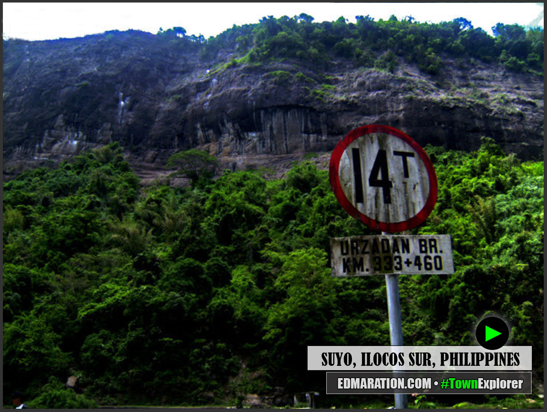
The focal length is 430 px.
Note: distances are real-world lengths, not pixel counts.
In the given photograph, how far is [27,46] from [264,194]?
144 ft

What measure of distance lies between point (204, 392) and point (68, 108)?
3932 cm

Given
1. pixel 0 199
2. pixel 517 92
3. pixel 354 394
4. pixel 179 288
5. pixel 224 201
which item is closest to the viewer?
pixel 0 199

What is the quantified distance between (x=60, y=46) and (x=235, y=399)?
5390cm

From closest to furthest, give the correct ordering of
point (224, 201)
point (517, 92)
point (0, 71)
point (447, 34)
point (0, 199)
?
point (0, 71) → point (0, 199) → point (224, 201) → point (517, 92) → point (447, 34)

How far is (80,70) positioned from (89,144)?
1103 cm

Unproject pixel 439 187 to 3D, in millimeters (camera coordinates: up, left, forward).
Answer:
(989, -8990, 23578)

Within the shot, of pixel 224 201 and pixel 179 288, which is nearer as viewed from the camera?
pixel 179 288

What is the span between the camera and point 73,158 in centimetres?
4056

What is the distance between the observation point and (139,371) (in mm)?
13992

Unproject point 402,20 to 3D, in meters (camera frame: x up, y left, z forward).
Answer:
(20.30, -14.19, 47.59)

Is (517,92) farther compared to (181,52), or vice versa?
(181,52)

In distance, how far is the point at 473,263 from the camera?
1478 cm

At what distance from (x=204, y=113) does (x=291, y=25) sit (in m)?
14.3

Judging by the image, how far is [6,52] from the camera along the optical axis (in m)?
53.6

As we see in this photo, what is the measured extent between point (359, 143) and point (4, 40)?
63858 mm

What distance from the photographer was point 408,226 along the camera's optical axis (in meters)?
3.34

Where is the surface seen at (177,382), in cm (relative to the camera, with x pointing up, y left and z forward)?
(-570, 310, 1398)

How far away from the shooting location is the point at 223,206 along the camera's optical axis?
79.4 feet

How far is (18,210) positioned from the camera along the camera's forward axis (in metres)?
25.9

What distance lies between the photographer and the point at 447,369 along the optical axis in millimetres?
11594

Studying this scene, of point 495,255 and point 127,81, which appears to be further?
point 127,81

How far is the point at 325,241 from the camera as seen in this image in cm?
1889
